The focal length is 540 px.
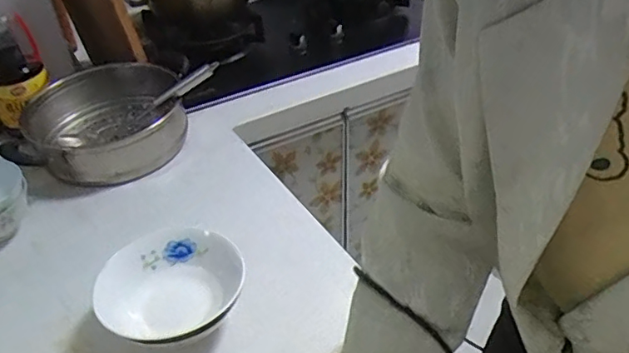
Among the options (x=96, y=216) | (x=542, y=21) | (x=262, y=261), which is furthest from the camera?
(x=96, y=216)

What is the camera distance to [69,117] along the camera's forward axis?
965 millimetres

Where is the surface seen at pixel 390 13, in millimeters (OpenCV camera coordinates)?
(173, -370, 1221)

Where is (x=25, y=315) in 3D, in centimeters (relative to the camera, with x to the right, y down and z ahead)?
(-35.2, 17.0, 64.6)

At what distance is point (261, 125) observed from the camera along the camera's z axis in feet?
3.24

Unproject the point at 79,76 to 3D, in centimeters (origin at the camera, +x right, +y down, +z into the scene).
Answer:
(-41.8, -17.8, 94.6)

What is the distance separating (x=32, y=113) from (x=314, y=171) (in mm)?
559

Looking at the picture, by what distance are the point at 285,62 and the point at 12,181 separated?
64.0 centimetres

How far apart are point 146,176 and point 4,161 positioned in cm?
20.2

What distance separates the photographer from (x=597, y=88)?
9.01 inches

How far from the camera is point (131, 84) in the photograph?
1082 millimetres

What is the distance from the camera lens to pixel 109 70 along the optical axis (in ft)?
3.29

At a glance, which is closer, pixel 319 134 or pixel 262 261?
pixel 262 261

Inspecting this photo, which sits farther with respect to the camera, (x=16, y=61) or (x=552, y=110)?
(x=16, y=61)

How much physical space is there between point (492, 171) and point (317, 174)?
2.870 ft

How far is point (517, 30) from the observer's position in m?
0.24

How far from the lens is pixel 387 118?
1212 mm

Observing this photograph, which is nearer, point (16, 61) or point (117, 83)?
point (16, 61)

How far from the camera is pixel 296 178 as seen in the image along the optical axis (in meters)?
1.15

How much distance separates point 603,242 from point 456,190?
9.8 centimetres

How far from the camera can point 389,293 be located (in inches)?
16.24

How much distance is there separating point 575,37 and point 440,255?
0.685ft

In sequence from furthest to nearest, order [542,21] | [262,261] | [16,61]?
[16,61]
[262,261]
[542,21]
